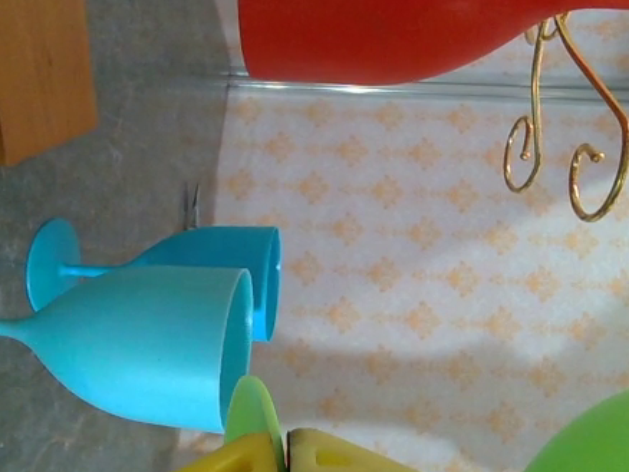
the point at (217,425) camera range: 0.251 metres.
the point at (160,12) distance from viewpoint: 0.613 metres.
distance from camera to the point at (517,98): 0.993 metres.
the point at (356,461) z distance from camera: 0.078 metres.
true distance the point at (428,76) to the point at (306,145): 0.783 metres.
